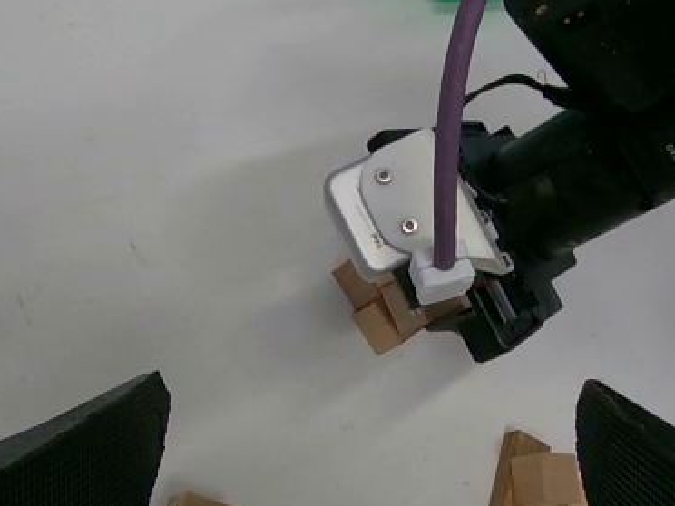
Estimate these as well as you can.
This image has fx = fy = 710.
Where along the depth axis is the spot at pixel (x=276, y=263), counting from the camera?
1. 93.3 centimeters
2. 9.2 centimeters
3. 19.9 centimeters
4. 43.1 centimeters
4
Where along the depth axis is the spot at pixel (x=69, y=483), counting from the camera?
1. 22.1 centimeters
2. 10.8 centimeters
2
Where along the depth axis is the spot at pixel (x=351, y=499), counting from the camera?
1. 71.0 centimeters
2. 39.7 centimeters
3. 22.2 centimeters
2
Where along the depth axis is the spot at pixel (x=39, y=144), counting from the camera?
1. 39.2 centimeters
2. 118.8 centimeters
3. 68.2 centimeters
1
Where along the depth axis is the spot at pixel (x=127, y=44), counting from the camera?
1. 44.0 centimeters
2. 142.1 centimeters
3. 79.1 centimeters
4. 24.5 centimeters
1
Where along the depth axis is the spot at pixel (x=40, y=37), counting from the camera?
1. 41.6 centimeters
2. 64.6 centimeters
1
